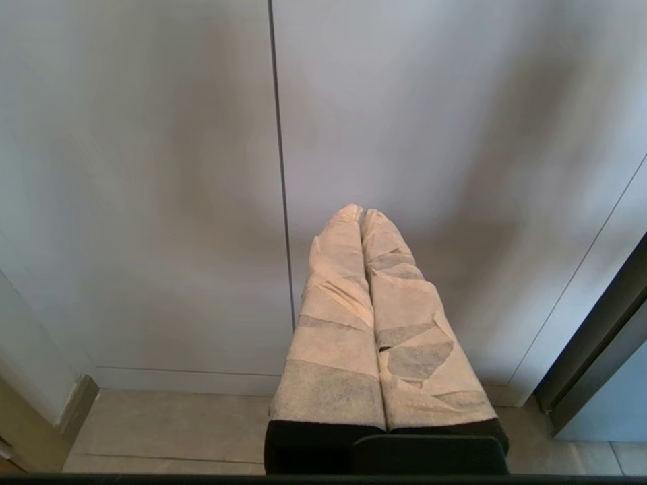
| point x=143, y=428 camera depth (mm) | 1018 |
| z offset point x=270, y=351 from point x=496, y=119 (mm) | 391 |
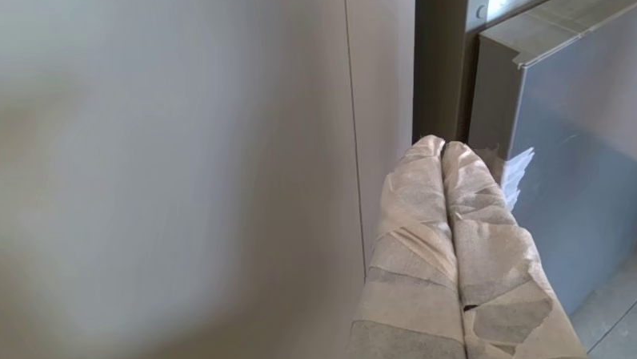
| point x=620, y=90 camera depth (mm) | 511 |
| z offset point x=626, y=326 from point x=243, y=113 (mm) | 651 |
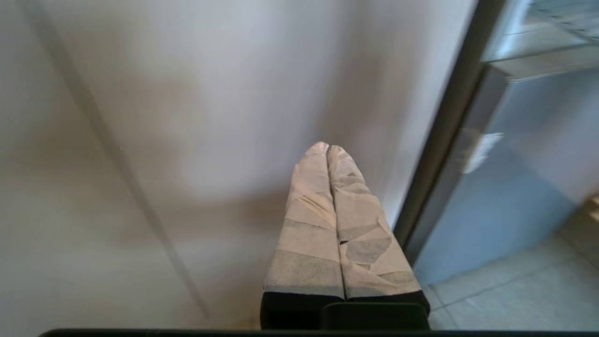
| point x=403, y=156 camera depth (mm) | 585 |
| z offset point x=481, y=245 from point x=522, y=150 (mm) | 331 |
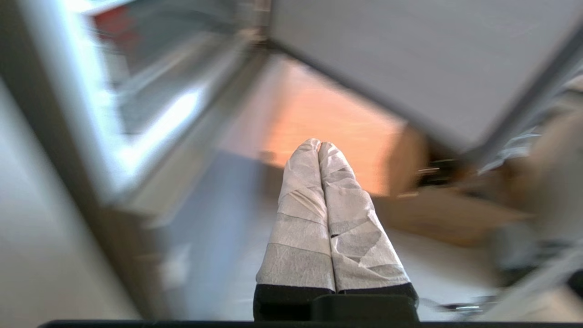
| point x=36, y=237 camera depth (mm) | 299 |
